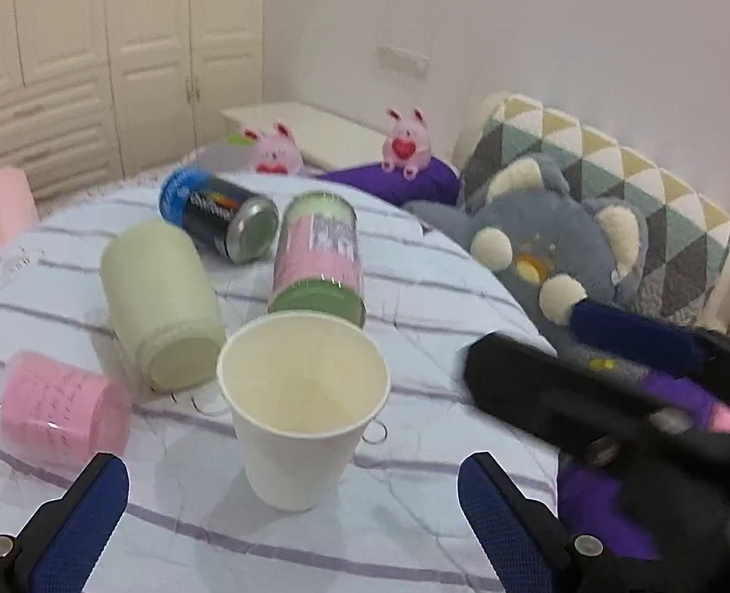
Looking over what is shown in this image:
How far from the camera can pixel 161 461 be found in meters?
0.210

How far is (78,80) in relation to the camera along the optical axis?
136.6cm

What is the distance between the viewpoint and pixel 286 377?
0.210m

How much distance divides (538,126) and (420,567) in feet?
3.299

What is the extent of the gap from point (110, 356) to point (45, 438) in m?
0.107

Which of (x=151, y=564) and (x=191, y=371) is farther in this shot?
(x=191, y=371)

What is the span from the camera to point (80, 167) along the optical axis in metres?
1.581

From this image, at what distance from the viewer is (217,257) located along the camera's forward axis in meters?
0.373

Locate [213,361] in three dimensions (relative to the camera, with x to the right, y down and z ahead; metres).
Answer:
(-0.095, 0.040, 0.254)

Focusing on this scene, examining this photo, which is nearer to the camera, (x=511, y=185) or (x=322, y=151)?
(x=511, y=185)

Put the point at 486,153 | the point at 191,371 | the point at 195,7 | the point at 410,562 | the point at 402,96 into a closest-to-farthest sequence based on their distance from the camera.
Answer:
the point at 410,562, the point at 191,371, the point at 486,153, the point at 402,96, the point at 195,7

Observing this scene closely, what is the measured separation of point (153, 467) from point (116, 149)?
1.964 meters

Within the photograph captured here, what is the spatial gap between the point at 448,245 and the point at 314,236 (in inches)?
7.79

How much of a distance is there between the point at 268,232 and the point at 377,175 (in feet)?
1.975

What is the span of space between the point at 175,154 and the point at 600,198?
6.197ft

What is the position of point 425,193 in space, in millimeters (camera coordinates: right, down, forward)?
(145, -236, 960)

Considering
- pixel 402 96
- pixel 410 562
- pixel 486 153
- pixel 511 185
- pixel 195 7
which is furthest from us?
pixel 195 7

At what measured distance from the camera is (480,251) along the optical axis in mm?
847

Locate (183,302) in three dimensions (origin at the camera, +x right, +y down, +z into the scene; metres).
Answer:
(-0.109, 0.002, 0.239)

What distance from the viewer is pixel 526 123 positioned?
938 millimetres

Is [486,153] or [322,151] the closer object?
[486,153]

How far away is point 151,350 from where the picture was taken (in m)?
0.219

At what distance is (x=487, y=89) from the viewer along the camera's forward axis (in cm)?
115.6
